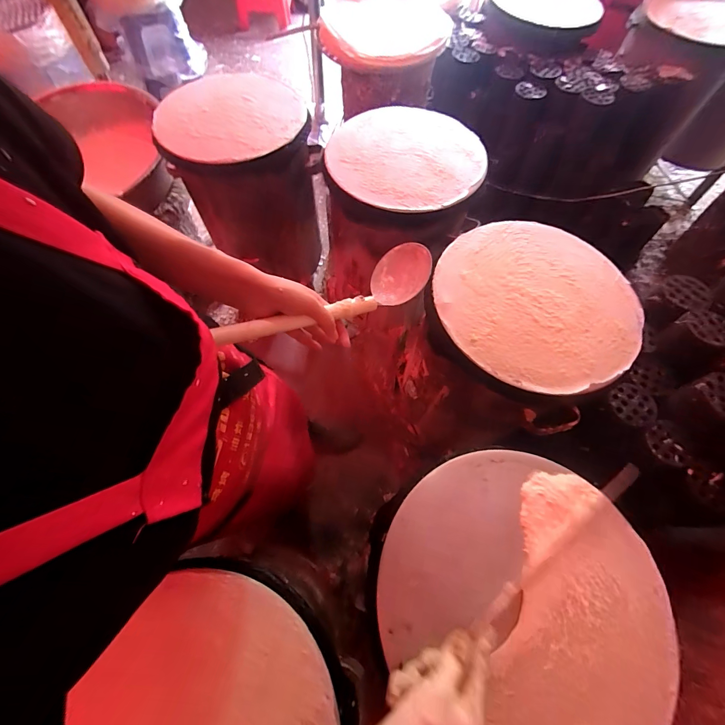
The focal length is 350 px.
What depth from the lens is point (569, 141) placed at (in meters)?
1.140

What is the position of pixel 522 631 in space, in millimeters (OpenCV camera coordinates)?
(196, 329, 422)

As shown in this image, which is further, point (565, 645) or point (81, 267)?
point (565, 645)

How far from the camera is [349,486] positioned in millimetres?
1312

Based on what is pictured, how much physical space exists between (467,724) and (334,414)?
3.935ft

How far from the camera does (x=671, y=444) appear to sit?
0.726 m

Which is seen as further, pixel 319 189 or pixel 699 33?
pixel 319 189

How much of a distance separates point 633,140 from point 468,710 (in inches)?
56.29

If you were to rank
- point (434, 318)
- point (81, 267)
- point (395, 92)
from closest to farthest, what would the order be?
point (81, 267) < point (434, 318) < point (395, 92)

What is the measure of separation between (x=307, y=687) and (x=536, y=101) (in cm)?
162.0

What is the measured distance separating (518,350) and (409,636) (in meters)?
0.447

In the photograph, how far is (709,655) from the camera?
76.9 centimetres

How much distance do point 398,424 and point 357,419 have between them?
0.182 metres

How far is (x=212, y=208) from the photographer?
97.1cm

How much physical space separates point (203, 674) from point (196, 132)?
1042 mm

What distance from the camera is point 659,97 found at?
3.350 feet

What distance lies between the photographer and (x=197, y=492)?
275 mm

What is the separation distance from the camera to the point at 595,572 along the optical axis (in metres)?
0.459

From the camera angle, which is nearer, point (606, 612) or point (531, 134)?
point (606, 612)

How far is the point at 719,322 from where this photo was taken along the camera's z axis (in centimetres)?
75.1

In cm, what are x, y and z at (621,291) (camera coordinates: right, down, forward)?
(49.7, -13.6, 66.2)

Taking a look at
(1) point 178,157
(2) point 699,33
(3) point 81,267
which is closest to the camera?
(3) point 81,267

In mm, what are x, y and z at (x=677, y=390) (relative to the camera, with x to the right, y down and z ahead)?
(685, 60, 750)
